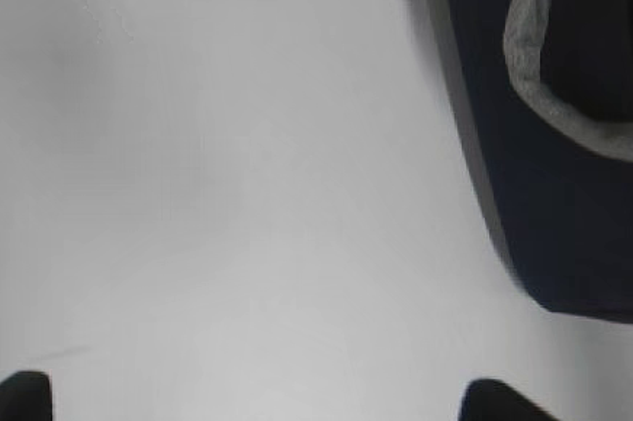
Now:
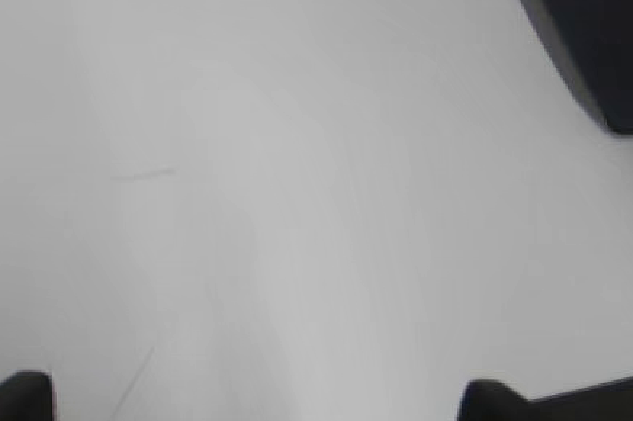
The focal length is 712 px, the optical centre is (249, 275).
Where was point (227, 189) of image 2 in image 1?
[157, 357]
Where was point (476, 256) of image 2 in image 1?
[384, 416]
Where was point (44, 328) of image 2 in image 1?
out of view
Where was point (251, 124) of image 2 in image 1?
[178, 286]
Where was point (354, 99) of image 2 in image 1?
[278, 256]
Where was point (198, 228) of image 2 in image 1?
[132, 399]
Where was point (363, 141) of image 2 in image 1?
[286, 302]
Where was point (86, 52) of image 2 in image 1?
[3, 209]
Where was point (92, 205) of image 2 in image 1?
hidden
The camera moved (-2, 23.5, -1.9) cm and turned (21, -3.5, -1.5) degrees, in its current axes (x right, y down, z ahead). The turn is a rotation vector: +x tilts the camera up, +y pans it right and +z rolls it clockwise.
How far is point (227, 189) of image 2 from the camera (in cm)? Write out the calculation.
Same point in image 1: (157, 357)
Lens distortion: small
Corrected for the turn = (157, 357) rotated by (-21, 3.5, 1.5) degrees = (187, 643)
Shift in y = 643 − 189 = 454 px
Pixels from centre = 643 − 275 = 368 px
Depth = (focal length × move down − pixels from centre × move ahead) / shift = (712 × 23.5 − 368 × (-1.9)) / 454 = (16732 − (-699.2)) / 454 = 17431.2 / 454 = 38.4 cm
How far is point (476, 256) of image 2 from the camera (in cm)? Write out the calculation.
Same point in image 1: (384, 416)
Lens distortion: small
Corrected for the turn = (384, 416) rotated by (-21, 3.5, 1.5) degrees = (448, 733)
Shift in y = 733 − 256 = 477 px
Pixels from centre = 733 − 275 = 458 px
Depth = (focal length × move down − pixels from centre × move ahead) / shift = (712 × 23.5 − 458 × (-1.9)) / 477 = (16732 − (-870.2)) / 477 = 17602.2 / 477 = 36.9 cm
